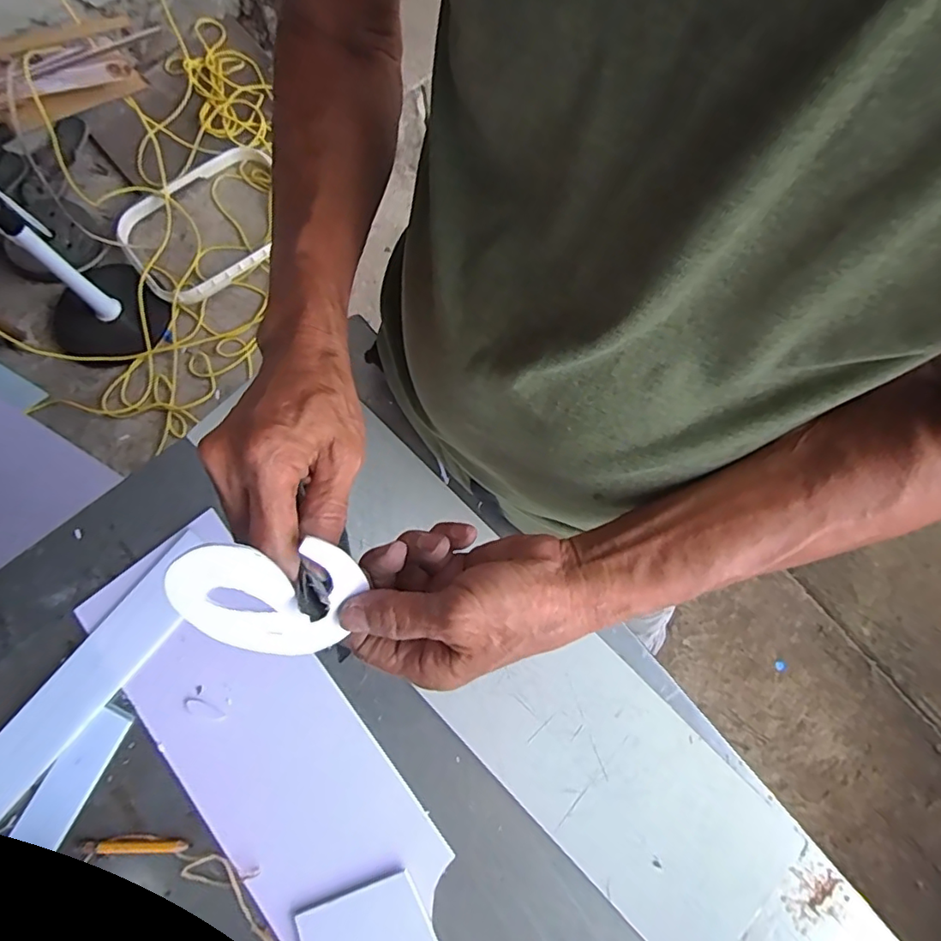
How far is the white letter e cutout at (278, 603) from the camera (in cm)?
26.7
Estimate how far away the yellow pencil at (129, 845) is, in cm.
42.8
